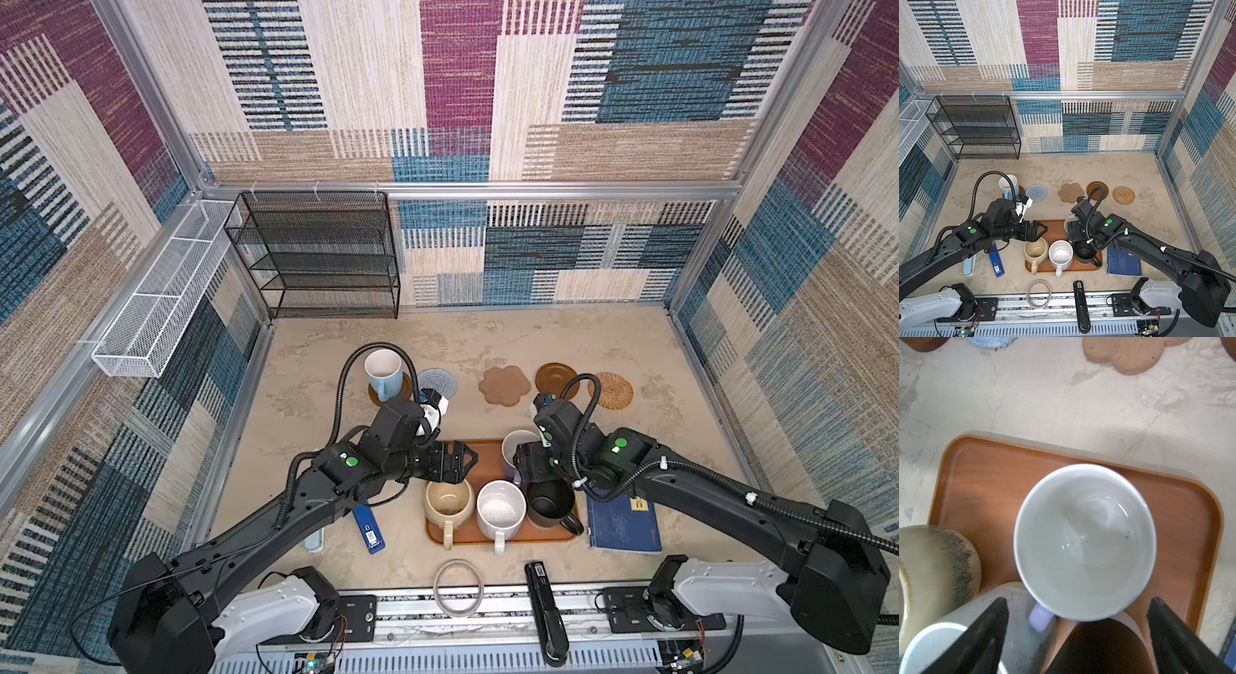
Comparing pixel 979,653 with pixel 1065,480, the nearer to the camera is pixel 979,653.
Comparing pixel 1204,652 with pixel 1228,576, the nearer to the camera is pixel 1204,652.
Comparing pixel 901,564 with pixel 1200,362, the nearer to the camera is pixel 901,564.
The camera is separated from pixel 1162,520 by 17.8cm.
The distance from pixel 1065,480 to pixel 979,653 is 8.9cm.
